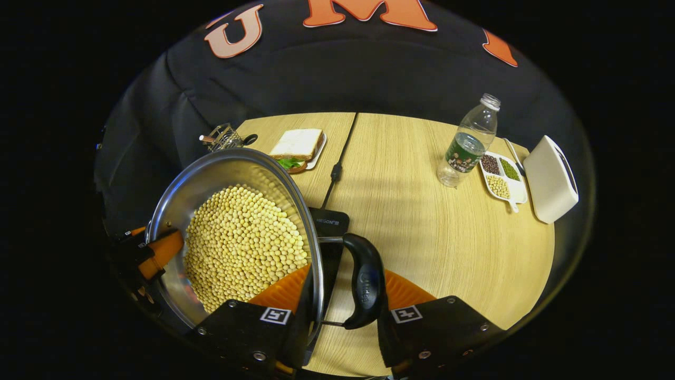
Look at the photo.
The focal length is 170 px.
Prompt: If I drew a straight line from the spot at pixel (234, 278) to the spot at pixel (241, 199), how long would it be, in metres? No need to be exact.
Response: approx. 0.11 metres

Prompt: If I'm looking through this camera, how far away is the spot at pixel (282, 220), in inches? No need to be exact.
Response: approx. 7 inches

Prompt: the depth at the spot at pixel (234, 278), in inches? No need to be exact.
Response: approx. 6 inches

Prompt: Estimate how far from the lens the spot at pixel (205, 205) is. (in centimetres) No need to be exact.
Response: approx. 18 centimetres

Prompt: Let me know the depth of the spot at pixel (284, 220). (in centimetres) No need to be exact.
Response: approx. 17 centimetres

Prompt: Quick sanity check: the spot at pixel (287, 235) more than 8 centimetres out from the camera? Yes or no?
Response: yes

